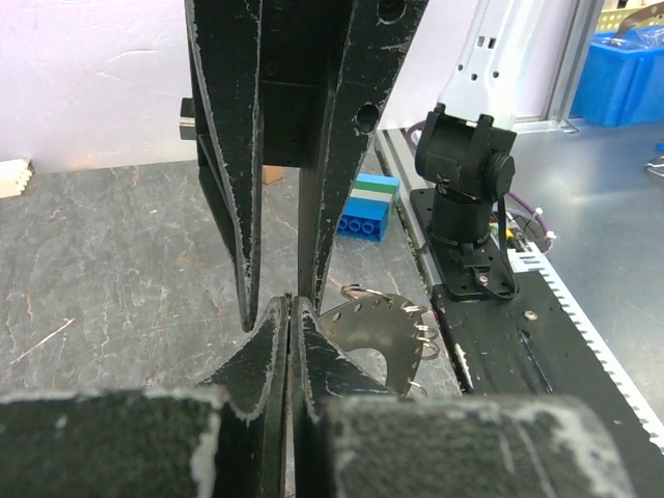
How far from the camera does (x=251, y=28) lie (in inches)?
4.85

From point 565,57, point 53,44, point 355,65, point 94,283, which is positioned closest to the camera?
point 355,65

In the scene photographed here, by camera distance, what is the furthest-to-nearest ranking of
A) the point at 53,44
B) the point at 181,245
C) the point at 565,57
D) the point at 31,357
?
1. the point at 565,57
2. the point at 53,44
3. the point at 181,245
4. the point at 31,357

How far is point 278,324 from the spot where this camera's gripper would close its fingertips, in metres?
0.03

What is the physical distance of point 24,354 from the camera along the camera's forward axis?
1.350 feet

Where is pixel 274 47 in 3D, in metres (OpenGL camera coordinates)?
(-0.019, 0.066, -0.146)

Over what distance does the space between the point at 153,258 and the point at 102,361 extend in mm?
150

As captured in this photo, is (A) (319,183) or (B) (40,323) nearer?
(A) (319,183)

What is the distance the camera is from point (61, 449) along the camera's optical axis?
0.03m

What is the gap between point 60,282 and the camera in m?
0.49

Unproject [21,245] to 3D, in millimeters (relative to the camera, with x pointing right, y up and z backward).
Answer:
(-406, 5, -552)

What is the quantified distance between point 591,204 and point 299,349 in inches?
22.93

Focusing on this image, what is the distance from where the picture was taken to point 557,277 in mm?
474

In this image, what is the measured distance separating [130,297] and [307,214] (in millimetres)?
375

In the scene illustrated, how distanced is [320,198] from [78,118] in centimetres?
72.0

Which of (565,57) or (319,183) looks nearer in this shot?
(319,183)

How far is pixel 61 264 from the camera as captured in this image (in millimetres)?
519

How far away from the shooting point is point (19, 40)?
0.62 m

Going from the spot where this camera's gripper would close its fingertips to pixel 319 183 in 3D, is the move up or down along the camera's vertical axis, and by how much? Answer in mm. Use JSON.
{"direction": "up", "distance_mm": 41}

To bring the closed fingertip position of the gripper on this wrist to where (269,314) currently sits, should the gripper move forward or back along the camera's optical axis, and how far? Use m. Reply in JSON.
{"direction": "back", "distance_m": 0.026}

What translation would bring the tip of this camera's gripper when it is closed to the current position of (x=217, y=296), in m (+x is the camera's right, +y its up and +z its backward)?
(-0.109, -0.031, -0.321)

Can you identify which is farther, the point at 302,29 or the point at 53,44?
the point at 53,44

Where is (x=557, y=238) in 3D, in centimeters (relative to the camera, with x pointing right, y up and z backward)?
(25.3, 1.2, -52.6)

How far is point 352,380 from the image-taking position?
0.270ft

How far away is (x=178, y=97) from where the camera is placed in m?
0.70

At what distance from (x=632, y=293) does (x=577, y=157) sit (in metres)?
0.28

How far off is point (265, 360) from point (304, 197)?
9.5 cm
